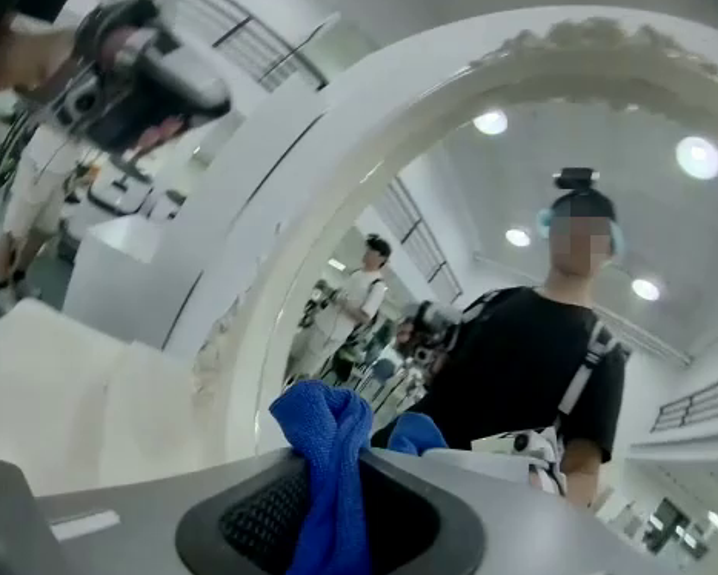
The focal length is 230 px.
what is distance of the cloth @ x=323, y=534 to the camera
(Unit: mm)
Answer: It's 59 mm away.
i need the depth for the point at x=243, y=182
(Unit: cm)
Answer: Approximately 100.9 cm.
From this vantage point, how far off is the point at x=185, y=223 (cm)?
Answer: Around 91.5 cm.
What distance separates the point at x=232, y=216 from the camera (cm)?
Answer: Roughly 102.7 cm from the viewpoint.
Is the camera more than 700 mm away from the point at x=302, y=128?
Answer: yes
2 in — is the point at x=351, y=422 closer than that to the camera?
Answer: no
